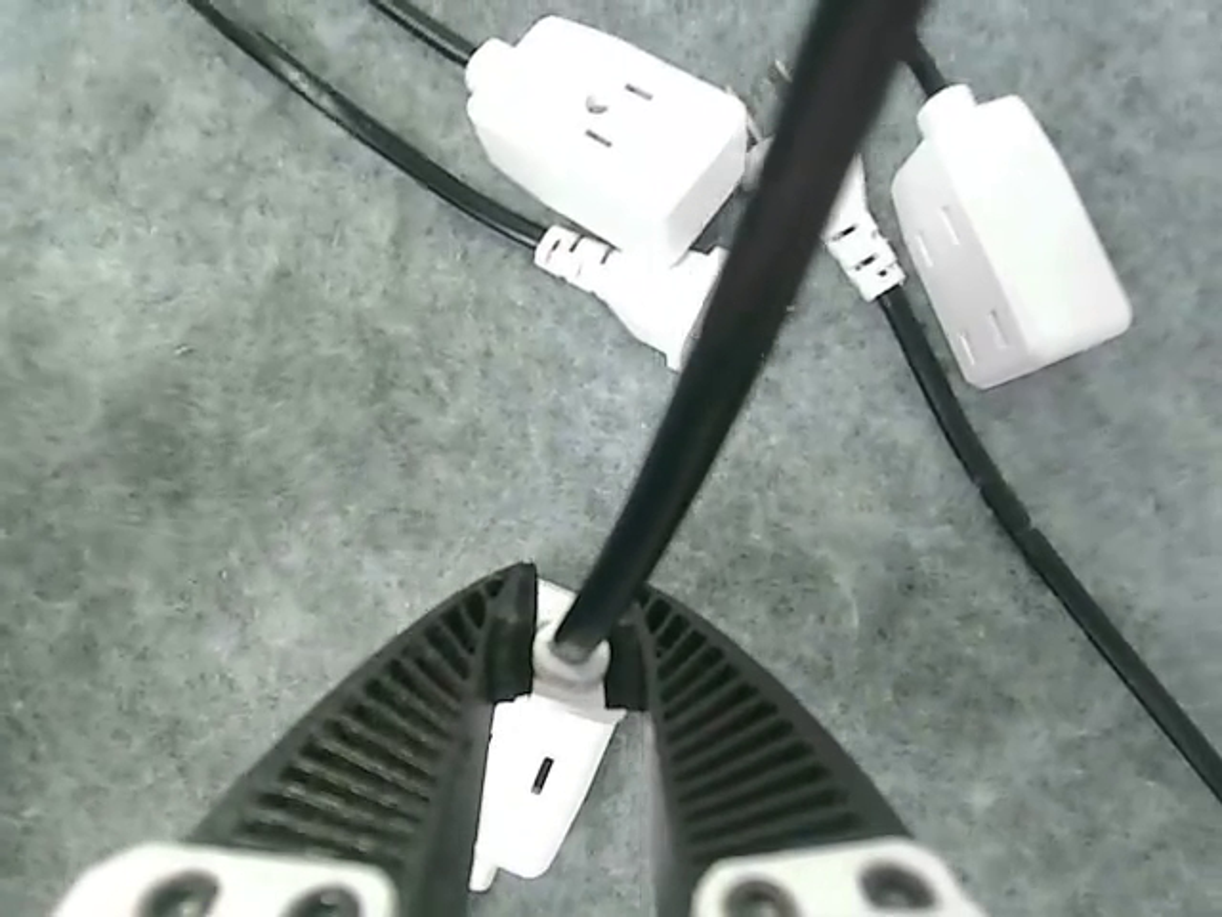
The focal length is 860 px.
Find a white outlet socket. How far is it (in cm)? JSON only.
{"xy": [602, 125], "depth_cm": 16.2}
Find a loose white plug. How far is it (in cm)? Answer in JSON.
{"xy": [640, 287], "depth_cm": 17.3}
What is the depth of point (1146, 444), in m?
0.185
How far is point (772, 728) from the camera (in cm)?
9.7
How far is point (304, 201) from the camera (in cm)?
18.4
